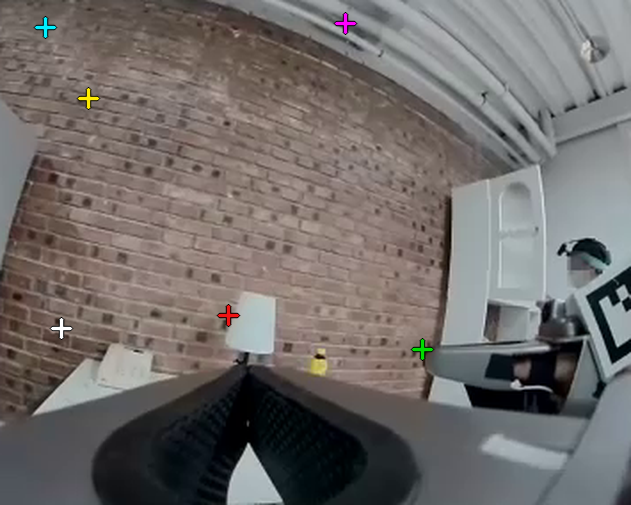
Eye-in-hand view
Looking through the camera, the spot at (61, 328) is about 0.677 m away.
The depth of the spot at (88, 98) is 0.733 m.
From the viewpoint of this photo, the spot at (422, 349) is 1.606 m away.
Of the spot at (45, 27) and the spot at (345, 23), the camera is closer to the spot at (45, 27).
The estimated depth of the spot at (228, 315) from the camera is 1.012 m.
